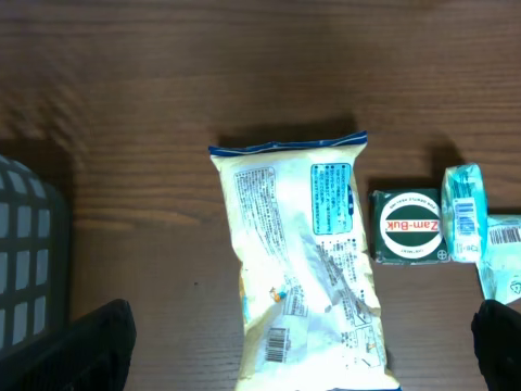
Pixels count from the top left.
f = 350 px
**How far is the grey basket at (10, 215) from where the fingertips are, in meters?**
0.239 m.

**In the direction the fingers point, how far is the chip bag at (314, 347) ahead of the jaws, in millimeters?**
121 mm.

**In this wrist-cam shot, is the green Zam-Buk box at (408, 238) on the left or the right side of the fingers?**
Right.

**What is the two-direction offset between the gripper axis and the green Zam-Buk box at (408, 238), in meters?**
0.091 m to the right, 0.090 m down.

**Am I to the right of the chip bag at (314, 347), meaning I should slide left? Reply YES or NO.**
NO.

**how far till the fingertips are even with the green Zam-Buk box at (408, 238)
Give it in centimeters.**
18.0 cm.

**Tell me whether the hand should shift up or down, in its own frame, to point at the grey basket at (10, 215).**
Down.

